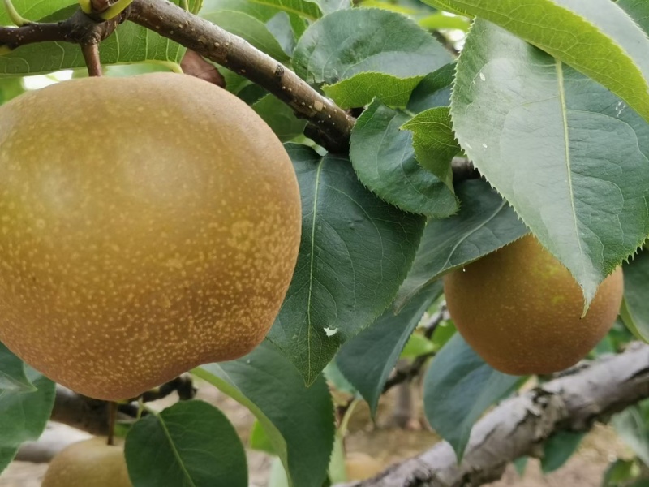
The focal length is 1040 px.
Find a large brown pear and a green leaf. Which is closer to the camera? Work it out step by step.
Large brown pear: pixel (528, 310), depth ≈ 50.8 cm
Green leaf: pixel (340, 260), depth ≈ 44.4 cm
Compare the depths: 44.4 < 50.8
Closer: green leaf
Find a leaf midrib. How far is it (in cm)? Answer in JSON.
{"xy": [311, 266], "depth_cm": 44.1}
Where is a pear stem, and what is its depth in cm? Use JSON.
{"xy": [112, 422], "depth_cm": 58.4}
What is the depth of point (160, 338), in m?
0.38
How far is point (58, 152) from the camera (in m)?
0.36
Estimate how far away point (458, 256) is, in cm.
46.8
